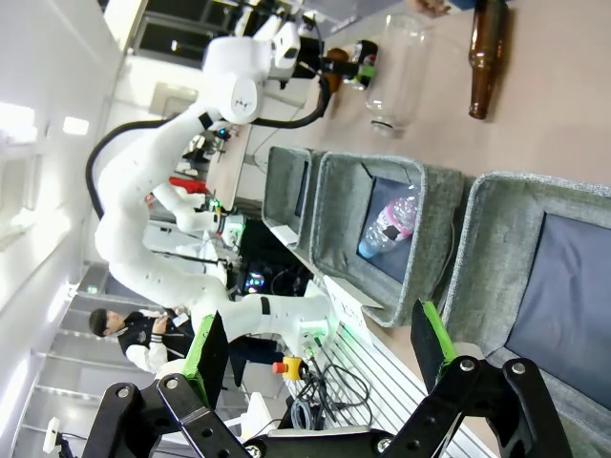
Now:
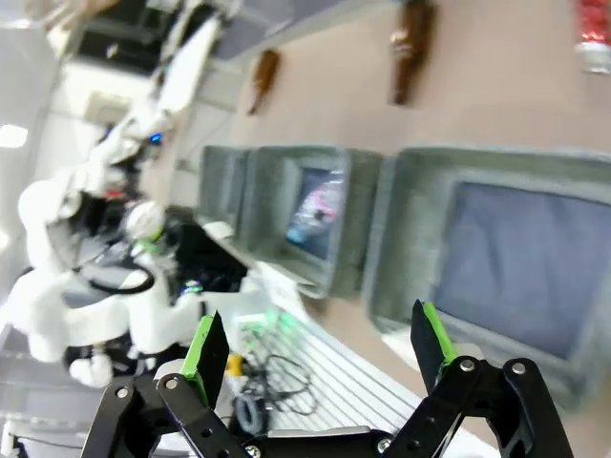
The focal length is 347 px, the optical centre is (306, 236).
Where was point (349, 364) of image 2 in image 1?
[410, 383]
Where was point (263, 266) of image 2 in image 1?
[329, 280]
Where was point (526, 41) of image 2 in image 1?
out of view
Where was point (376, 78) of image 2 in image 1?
[454, 84]
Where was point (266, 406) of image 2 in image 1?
[321, 414]
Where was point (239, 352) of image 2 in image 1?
[299, 357]
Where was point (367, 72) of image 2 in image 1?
[443, 76]
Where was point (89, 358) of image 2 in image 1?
[146, 343]
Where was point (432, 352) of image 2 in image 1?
on the gripper
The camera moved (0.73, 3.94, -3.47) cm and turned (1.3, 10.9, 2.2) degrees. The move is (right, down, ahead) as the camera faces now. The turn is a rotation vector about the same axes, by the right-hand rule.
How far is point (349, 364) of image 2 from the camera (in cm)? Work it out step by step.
In image 1: (410, 383)
Lens distortion: too large to triangulate
Estimated depth ≈ 72.9 cm
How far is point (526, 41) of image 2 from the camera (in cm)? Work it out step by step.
In image 1: out of view, so can't triangulate
Estimated depth ≈ 33.0 cm
